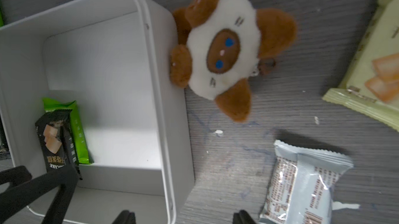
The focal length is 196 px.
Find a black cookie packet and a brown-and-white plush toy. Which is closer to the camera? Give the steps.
Black cookie packet: at (54, 140), depth ≈ 21.9 cm
Brown-and-white plush toy: at (220, 46), depth ≈ 14.1 cm
Comparison: 14.1 < 21.9
Closer: brown-and-white plush toy
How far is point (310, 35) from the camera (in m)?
0.151
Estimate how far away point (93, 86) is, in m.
0.226
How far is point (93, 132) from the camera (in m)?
0.238
